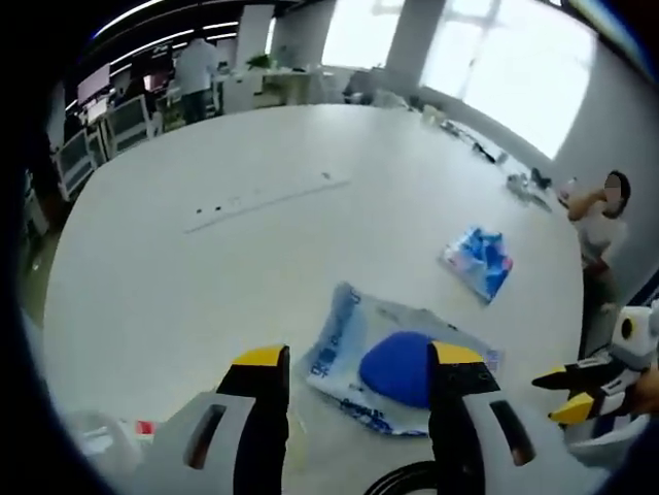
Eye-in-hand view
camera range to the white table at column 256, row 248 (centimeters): 25.4
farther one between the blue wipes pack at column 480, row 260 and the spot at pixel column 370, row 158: spot at pixel column 370, row 158
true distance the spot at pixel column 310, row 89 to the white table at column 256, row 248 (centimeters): 294.7
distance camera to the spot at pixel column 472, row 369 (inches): 3.0
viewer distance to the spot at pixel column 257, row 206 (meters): 0.302
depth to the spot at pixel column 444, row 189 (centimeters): 45.1
